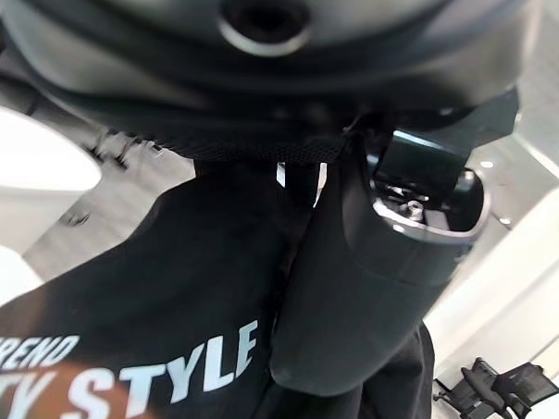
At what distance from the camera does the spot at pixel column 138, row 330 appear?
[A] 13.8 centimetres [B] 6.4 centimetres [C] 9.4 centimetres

[C] 9.4 centimetres

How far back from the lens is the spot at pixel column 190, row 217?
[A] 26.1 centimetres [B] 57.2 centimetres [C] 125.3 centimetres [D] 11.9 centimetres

[D] 11.9 centimetres

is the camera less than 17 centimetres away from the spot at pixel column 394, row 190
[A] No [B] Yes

[B] Yes

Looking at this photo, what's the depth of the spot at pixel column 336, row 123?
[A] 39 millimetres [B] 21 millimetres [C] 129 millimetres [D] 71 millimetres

[D] 71 millimetres

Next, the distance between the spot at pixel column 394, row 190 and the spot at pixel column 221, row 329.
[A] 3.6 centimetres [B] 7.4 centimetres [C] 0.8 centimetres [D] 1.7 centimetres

[B] 7.4 centimetres

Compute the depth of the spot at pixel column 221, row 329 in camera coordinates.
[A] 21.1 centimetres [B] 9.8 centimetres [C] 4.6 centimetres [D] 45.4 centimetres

[B] 9.8 centimetres

